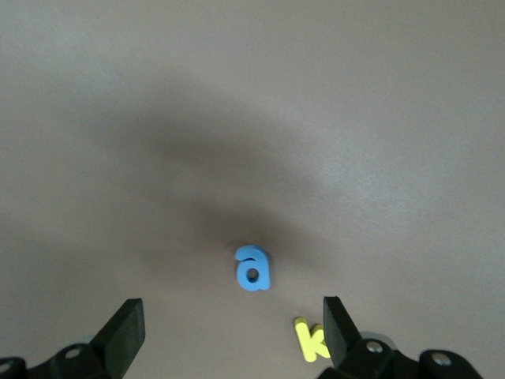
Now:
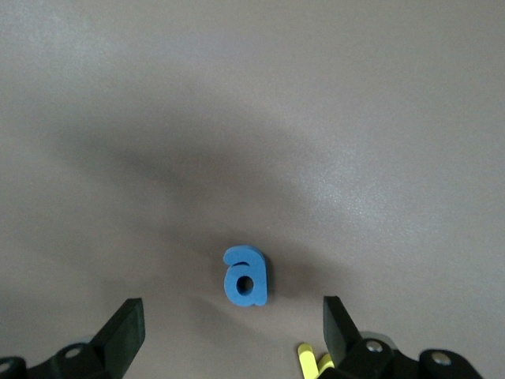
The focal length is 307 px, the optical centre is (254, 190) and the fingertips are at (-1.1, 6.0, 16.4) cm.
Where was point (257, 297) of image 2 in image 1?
[262, 283]
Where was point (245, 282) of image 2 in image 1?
[253, 273]
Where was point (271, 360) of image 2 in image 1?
[274, 330]
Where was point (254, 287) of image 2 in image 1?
[259, 276]
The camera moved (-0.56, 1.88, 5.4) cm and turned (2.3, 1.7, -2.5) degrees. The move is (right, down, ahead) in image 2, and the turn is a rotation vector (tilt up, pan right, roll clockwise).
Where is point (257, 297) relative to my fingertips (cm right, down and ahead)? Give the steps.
In image 1: (262, 283)
Lens distortion: small
Corrected for the turn = (262, 283) rotated by (-2.3, -1.7, 2.5) degrees = (249, 297)
Parallax in x = 249 - 257 = -8 px, too small to triangulate
Estimated depth ≈ 16.8 cm
Right of the camera = (x - centre x) · depth / focal length = (257 - 254) · 16.8 / 307 = 0.2 cm
Down from the camera = (y - centre y) · depth / focal length = (297 - 190) · 16.8 / 307 = 5.9 cm
Offset = (right, down, depth) - fingertips = (0.2, 5.9, 16.8) - (-1.1, 6.0, 16.4) = (1.3, -0.1, 0.4) cm
Between the fingers? yes
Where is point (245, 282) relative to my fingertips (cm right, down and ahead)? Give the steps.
In image 1: (253, 273)
Lens distortion: small
Corrected for the turn = (253, 273) rotated by (-2.3, -1.7, 2.5) degrees = (240, 286)
Parallax in x = 240 - 245 = -5 px, too small to triangulate
Estimated depth ≈ 17.4 cm
Right of the camera = (x - centre x) · depth / focal length = (245 - 254) · 17.4 / 307 = -0.5 cm
Down from the camera = (y - centre y) · depth / focal length = (282 - 190) · 17.4 / 307 = 5.2 cm
Offset = (right, down, depth) - fingertips = (-0.5, 5.2, 17.4) - (-1.1, 6.0, 16.4) = (0.6, -0.8, 1.0) cm
Between the fingers? maybe
